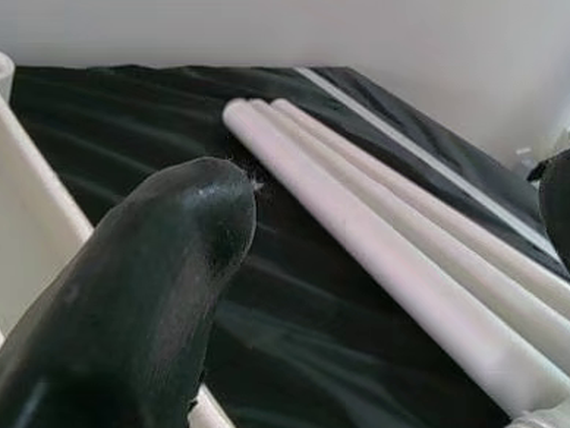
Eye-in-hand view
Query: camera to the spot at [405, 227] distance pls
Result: Its depth is about 38.1 cm.
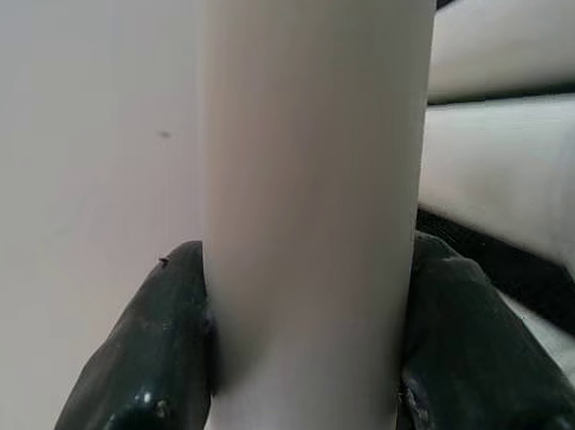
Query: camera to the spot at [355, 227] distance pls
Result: Its depth is about 6.7 cm.
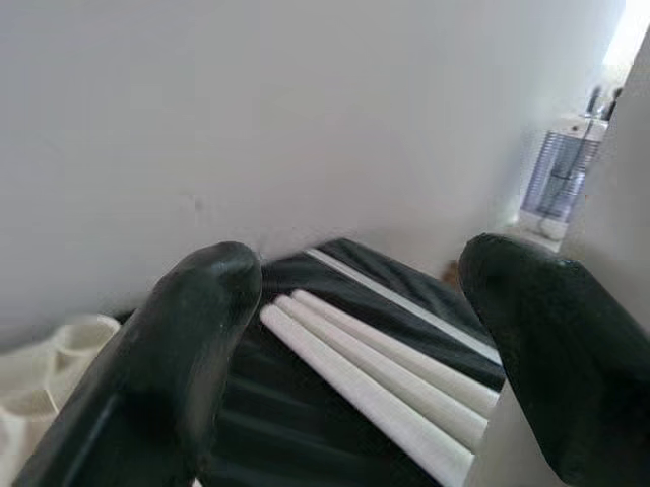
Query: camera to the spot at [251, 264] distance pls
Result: Its depth is about 9.5 cm.
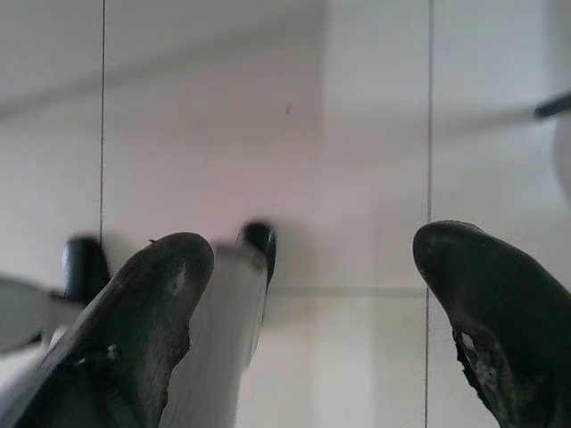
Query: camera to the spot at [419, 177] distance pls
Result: Its depth is about 62.3 cm.
